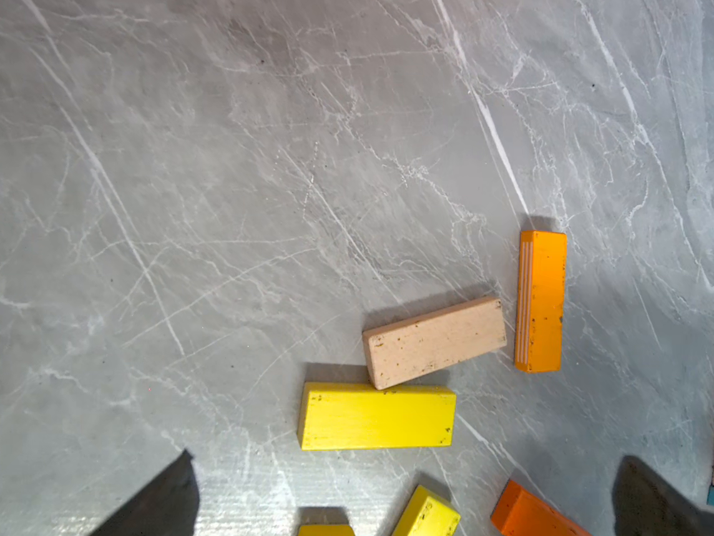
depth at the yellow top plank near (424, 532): 24.6 cm
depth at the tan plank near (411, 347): 24.2 cm
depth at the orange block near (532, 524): 27.4 cm
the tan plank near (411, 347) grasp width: 3.2 cm
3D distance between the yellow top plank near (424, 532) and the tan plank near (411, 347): 10.3 cm
